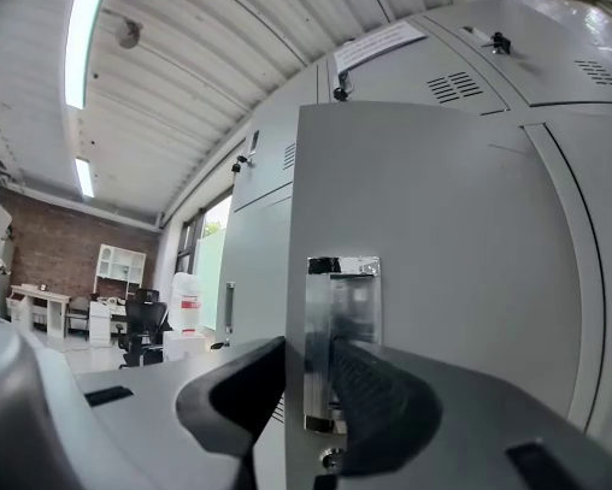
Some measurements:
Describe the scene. A gripper with dark fingers is in front of grey metal lockers, with its fingers at a shiny handle on one of the doors. Behind, to the left, is a room with a brick wall, a black office chair and white furniture. Long lights hang from a pale ribbed ceiling.
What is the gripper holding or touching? Its fingers are at the shiny metal handle of a grey locker door.
The chrome handle located at 341,299 is less than 5 cm from camera, true? no
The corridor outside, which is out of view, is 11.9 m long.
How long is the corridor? 11.9 m
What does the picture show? It shows a gripper reaching for the shiny handle of a grey metal locker door in a bright room.
